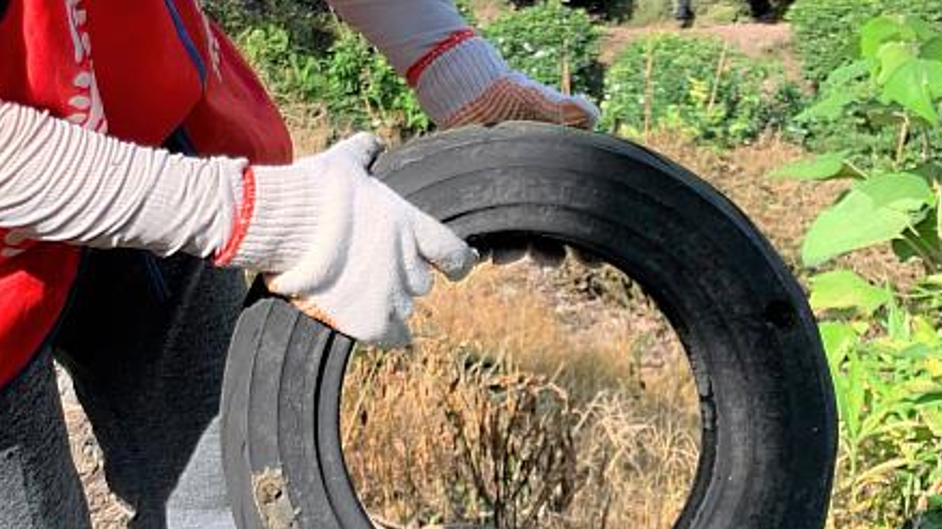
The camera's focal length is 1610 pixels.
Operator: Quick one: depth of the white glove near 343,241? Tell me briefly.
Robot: Close to 1111mm.
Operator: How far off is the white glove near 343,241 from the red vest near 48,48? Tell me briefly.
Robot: ~240mm
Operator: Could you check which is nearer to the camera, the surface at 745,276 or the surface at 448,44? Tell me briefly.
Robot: The closer one is the surface at 745,276.
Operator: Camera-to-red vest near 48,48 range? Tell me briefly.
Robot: Estimated at 1044mm.
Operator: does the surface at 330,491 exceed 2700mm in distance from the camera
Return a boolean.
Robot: False
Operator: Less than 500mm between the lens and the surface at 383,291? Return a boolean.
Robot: False
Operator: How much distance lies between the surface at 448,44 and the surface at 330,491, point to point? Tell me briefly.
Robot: It comes to 408mm.
